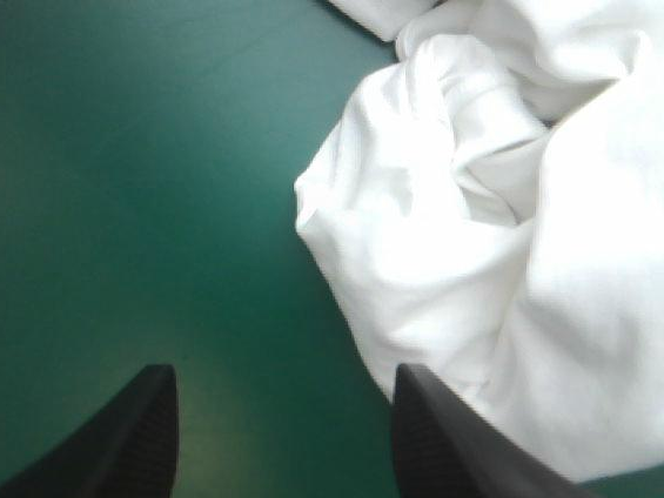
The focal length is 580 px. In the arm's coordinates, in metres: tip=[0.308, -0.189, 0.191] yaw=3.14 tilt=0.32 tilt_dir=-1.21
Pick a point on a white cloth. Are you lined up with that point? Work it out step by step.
White cloth: at (484, 241)
Where the gripper would land: (320, 313)
Gap right in the picture ≈ 0.055 m
Gap up in the picture ≈ 0.029 m
Picture right, in the arm's axes = (cos(yaw), sin(yaw)) = (cos(3.14), sin(3.14)) = (-1.000, 0.002)
Picture up, in the arm's axes = (-sin(yaw), cos(yaw)) = (-0.002, -1.000)
Move = gap right · picture right + gap up · picture up = 0.055 · (-1.000, 0.002) + 0.029 · (-0.002, -1.000) = (-0.055, -0.029) m
Target = tip + move = (0.308, -0.189) + (-0.055, -0.029) = (0.253, -0.218) m
Length of the move = √((-0.055)² + (-0.029)²) = 0.062 m
Lined up (within 0.02 m)? 0.062 ≥ 0.02, so no
